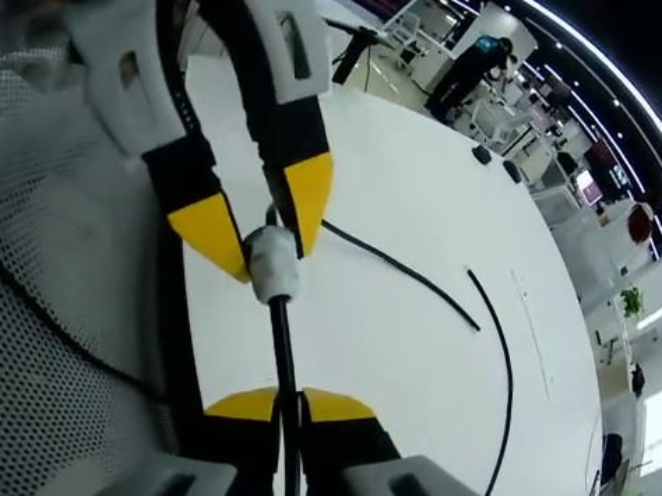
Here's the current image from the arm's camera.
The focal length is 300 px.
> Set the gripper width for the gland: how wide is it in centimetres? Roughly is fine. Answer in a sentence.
I'd say 2 cm.
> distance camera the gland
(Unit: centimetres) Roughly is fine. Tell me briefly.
Looks like 11 cm.
